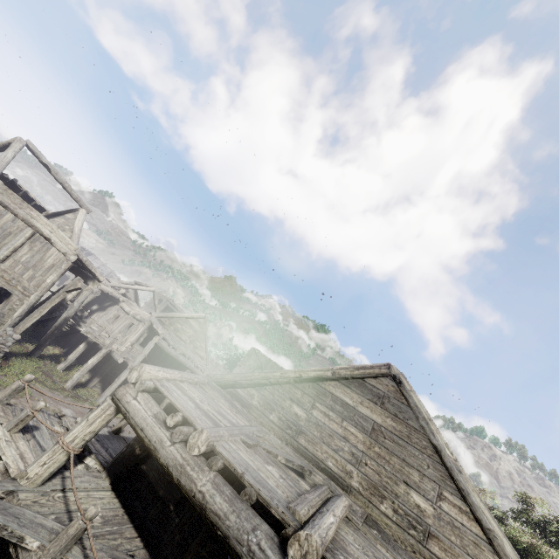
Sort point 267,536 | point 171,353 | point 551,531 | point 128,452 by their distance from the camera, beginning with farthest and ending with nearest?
1. point 171,353
2. point 551,531
3. point 128,452
4. point 267,536

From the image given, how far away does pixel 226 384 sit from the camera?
8086 mm

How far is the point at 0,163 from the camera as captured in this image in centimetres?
1363

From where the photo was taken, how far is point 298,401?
7309 mm

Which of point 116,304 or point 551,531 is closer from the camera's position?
point 551,531

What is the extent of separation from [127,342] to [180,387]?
1583 centimetres

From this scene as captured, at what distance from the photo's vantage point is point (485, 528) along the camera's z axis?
5012mm

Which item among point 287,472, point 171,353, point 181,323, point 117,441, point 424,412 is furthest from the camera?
point 181,323

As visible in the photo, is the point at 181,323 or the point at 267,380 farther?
the point at 181,323

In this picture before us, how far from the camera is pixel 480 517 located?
511 centimetres

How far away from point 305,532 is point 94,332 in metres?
19.1

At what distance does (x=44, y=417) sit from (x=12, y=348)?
10298mm

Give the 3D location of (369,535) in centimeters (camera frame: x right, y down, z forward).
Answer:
(165, 472, 515)

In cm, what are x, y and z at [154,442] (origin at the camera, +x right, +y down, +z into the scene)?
(-227, 296, 507)

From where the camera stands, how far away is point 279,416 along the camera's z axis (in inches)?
285

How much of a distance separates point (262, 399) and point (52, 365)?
53.5ft

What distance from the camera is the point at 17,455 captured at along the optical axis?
5.37 meters

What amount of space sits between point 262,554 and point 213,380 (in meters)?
4.85

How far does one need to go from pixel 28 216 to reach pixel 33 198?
295 inches

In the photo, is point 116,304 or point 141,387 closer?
point 141,387

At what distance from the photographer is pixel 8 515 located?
433cm

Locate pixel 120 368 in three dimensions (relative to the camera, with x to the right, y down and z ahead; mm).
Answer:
(-11415, 6349, 20016)

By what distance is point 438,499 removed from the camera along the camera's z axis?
5.45 meters
